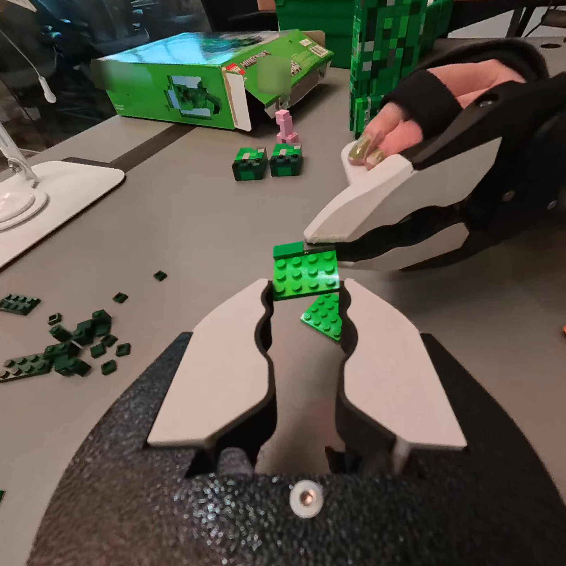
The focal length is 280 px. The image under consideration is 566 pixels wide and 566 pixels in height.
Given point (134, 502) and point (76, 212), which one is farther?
point (76, 212)

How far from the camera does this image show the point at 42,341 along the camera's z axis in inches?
8.62

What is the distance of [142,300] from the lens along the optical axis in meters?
0.235

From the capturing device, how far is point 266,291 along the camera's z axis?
0.119 meters

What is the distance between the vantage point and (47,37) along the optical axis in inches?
92.16

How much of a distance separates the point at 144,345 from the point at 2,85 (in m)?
3.373

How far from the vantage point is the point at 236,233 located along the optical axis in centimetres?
27.8

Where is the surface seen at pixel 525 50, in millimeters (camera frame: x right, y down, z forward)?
(133, -126, 153)

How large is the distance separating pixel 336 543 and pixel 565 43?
89.5cm

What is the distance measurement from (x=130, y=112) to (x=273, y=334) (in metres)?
0.536

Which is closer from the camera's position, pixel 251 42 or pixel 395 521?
pixel 395 521

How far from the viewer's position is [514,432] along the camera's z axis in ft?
0.191

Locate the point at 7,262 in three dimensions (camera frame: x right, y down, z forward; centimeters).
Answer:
(-25.6, -1.7, 28.8)

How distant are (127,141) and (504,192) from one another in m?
0.510

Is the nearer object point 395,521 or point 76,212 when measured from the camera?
point 395,521

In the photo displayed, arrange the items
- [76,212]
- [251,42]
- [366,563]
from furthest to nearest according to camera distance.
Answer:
1. [251,42]
2. [76,212]
3. [366,563]

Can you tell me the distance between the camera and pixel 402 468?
6.0 centimetres

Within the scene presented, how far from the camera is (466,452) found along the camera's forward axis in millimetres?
55

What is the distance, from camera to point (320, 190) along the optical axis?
1.018ft

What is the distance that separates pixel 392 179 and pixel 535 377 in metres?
0.142

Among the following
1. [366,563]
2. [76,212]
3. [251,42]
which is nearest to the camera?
[366,563]

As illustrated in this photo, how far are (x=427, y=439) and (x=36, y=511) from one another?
19.4cm

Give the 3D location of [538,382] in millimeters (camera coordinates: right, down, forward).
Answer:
(146, 57, 146)
